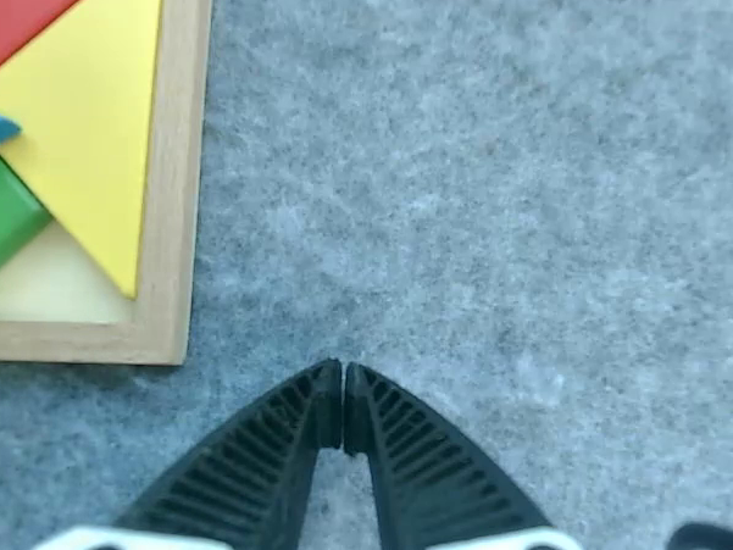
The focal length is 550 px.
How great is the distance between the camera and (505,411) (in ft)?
0.441

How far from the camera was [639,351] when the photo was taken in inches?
5.35

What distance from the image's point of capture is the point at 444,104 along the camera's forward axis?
0.480 feet

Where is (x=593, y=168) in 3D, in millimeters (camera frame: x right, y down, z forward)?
(59, -28, 143)

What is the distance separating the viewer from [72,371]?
0.139m

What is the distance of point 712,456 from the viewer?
0.132 metres

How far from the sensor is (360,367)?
0.127 meters

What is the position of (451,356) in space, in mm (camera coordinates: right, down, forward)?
(21, 20, 137)

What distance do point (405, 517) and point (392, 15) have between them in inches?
4.98

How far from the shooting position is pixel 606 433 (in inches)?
5.25

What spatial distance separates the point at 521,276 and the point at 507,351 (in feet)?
0.064

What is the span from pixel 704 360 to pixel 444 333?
0.211 feet

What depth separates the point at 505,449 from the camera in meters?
0.133

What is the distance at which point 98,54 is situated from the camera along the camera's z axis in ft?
0.461

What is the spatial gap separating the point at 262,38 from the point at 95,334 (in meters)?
0.088

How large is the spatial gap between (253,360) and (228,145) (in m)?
0.057

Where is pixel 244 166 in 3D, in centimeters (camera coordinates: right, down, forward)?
(-3.2, -2.9, 14.5)

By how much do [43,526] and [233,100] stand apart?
116 millimetres
